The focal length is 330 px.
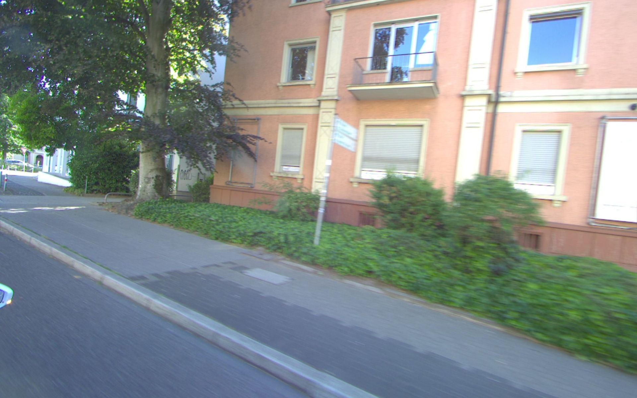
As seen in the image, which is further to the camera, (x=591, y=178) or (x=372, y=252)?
(x=591, y=178)

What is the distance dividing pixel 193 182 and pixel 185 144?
10313 millimetres

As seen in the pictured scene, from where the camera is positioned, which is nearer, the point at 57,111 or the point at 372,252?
the point at 372,252

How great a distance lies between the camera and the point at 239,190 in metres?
14.7

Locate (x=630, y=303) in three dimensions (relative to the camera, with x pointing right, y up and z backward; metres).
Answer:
(3.63, -1.08, -3.83)

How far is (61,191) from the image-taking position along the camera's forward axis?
66.9 feet

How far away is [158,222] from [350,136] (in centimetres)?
677

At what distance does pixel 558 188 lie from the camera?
9.64m

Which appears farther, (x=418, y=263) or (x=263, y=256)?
(x=263, y=256)

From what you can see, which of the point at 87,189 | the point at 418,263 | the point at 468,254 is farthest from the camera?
the point at 87,189

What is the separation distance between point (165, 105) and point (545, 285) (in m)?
12.9

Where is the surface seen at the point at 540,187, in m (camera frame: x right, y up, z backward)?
(6.76, 0.61, -10.02)

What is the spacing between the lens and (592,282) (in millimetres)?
4453

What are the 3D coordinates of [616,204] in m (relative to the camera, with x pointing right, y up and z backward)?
(8.03, 0.09, -8.85)

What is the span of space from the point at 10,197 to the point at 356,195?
51.7 feet

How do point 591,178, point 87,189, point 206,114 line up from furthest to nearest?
point 87,189 → point 206,114 → point 591,178

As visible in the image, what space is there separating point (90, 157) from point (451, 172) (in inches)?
720

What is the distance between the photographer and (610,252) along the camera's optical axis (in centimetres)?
906

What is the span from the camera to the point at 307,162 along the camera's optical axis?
13.4 metres

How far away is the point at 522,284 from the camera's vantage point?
15.3 feet

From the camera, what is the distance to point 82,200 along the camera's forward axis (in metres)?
16.3

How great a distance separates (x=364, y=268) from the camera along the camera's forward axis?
230 inches

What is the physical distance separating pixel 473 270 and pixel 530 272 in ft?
4.21
